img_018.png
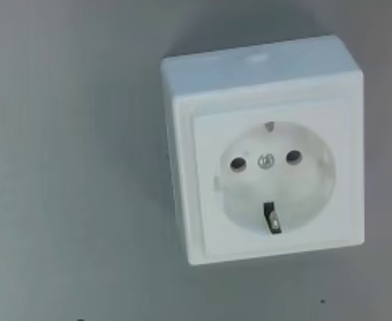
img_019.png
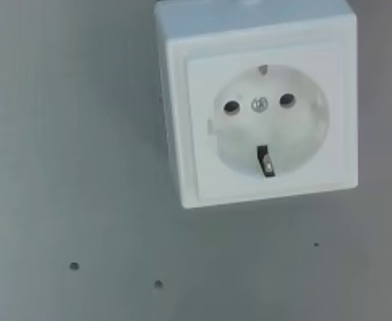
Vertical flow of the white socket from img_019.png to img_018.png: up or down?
down

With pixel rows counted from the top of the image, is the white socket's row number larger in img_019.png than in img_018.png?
no

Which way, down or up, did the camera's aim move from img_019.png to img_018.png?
up

